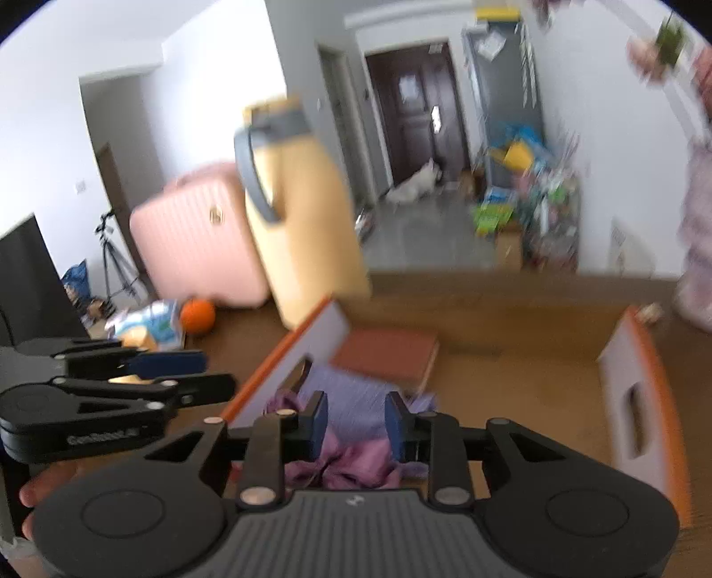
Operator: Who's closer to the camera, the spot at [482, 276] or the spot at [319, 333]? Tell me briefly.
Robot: the spot at [319, 333]
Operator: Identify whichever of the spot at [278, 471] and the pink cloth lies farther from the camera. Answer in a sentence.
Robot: My answer is the pink cloth.
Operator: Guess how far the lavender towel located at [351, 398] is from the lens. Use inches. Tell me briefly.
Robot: Estimated at 10.6 in.
